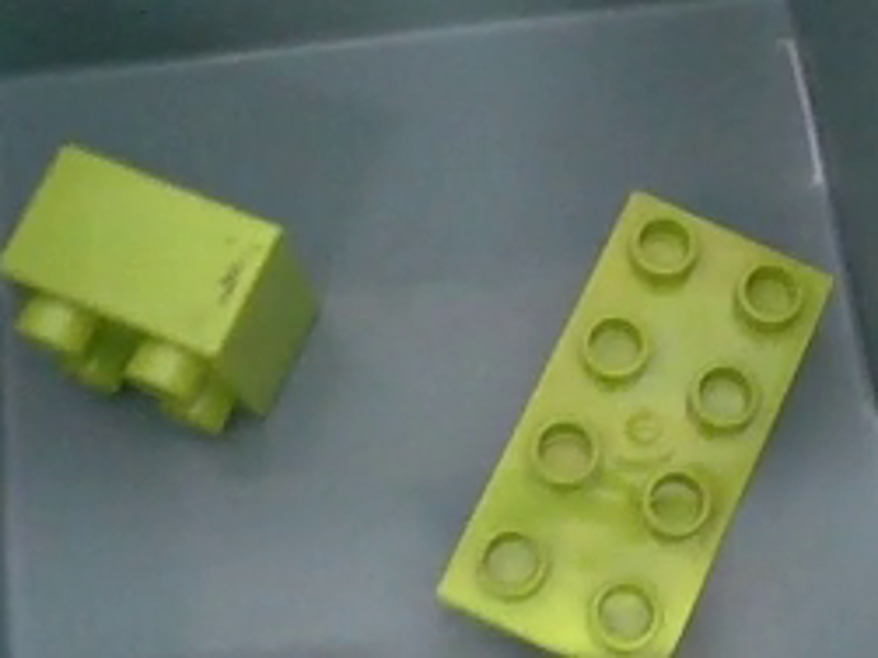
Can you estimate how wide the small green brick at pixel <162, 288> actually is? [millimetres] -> 41 mm
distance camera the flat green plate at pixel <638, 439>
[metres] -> 0.186 m
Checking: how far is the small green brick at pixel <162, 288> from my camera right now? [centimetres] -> 17.4 cm
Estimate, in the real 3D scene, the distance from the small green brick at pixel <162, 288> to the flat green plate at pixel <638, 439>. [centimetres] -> 6.5 cm
